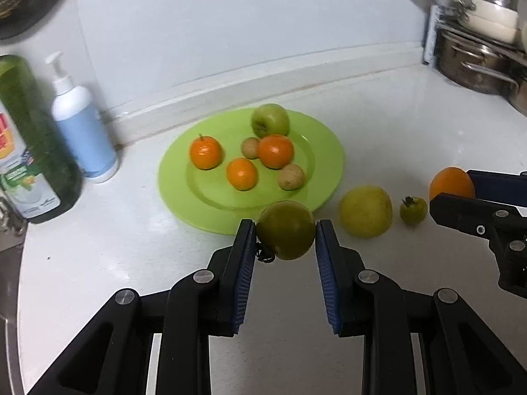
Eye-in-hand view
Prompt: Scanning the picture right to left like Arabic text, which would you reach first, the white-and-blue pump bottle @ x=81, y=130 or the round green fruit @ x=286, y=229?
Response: The round green fruit.

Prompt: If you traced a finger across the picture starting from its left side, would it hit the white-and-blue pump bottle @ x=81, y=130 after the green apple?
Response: No.

